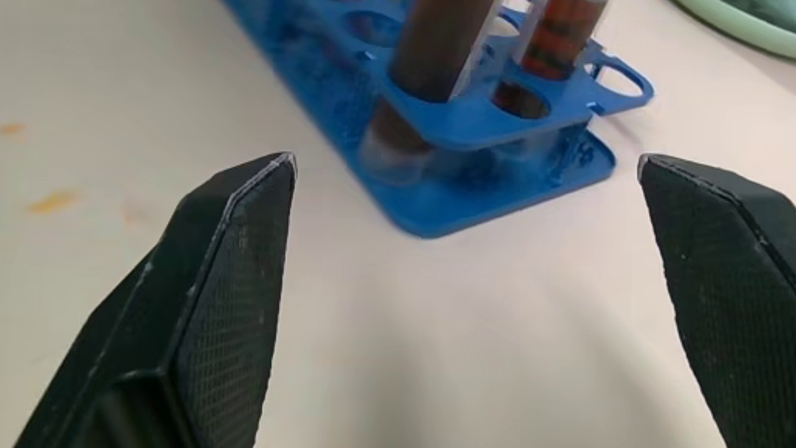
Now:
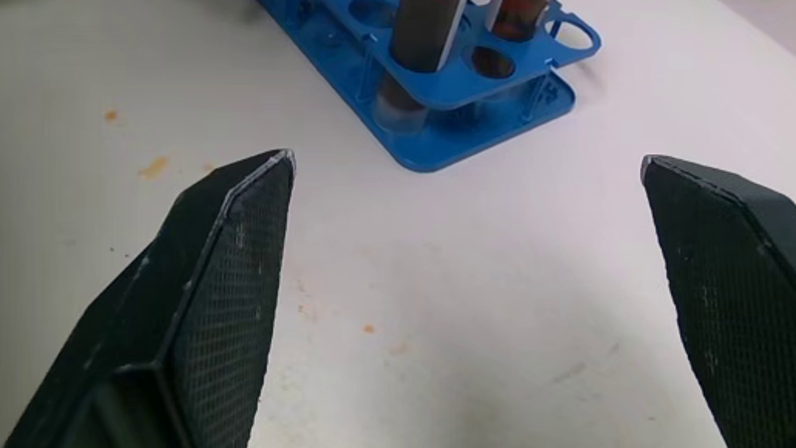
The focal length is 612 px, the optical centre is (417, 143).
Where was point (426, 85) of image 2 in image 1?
[435, 118]
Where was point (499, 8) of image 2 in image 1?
[529, 40]
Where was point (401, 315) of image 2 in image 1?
[377, 447]
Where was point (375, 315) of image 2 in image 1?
[337, 445]
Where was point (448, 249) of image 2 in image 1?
[451, 347]
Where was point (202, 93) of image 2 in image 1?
[142, 114]
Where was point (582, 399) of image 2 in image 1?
out of view
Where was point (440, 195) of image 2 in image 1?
[444, 270]
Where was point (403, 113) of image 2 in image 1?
[401, 158]
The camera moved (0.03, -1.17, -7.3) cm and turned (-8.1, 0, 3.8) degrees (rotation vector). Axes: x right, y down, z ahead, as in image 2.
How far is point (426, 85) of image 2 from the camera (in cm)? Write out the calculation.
Match in image 1: (435, 118)
Lens distortion: small
Corrected for the turn = (435, 118) rotated by (8.1, 0, -3.8) degrees = (431, 29)
Shift in y = 29 - 85 = -56 px
Pixels from centre = 29 - 143 = -114 px
Depth = (focal length × move down - pixels from centre × move ahead) / shift = (612 × (-1.17) - (-114) × (-7.3)) / (-56) = (-716.04 - 832.2) / (-56) = -1548.24 / (-56) = 27.6 cm
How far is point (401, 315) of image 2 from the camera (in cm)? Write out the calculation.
Match in image 1: (377, 447)
Lens distortion: small
Corrected for the turn = (377, 447) rotated by (8.1, 0, -3.8) degrees = (396, 347)
Shift in y = 347 - 315 = 32 px
Pixels from centre = 347 - 143 = 204 px
Depth = (focal length × move down - pixels from centre × move ahead) / shift = (612 × (-1.17) - 204 × (-7.3)) / 32 = (-716.04 - (-1489.2)) / 32 = 773.16 / 32 = 24.2 cm
